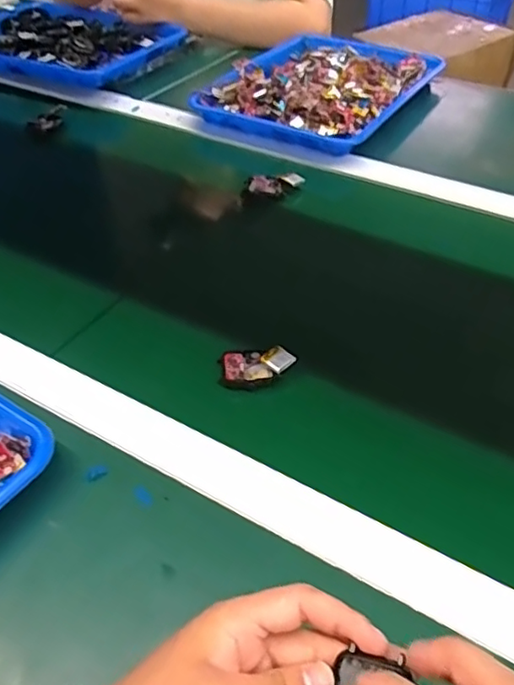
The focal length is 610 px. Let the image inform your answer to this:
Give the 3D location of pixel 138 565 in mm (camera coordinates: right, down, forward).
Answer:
(-74, 141, 376)

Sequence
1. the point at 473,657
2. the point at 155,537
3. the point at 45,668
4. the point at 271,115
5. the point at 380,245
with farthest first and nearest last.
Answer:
the point at 380,245 > the point at 271,115 > the point at 155,537 > the point at 45,668 > the point at 473,657

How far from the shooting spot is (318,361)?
1.322 meters

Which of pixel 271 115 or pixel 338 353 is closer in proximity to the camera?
pixel 271 115

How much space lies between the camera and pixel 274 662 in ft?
0.938

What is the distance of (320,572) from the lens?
1.215 feet

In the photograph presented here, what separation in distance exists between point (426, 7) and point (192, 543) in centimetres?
247.8

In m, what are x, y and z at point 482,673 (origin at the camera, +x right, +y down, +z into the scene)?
(0.087, 0.128, 0.227)

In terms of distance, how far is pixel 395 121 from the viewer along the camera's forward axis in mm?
825

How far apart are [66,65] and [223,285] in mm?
609

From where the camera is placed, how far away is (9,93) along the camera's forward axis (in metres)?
0.910

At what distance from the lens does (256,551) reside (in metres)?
0.378

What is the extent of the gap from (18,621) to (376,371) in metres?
1.055

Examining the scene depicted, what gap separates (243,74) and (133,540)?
25.19 inches

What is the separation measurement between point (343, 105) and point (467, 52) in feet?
5.090

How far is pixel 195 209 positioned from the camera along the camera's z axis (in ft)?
4.432

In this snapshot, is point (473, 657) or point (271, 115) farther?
point (271, 115)

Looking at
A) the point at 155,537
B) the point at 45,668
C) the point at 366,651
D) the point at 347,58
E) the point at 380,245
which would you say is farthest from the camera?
the point at 380,245

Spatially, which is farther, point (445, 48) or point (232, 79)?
point (445, 48)

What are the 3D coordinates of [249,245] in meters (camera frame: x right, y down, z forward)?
(-0.016, -0.208, 1.338)

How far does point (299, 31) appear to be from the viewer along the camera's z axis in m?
0.963

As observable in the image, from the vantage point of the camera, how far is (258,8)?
96.7 centimetres

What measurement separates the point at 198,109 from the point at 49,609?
2.014 feet
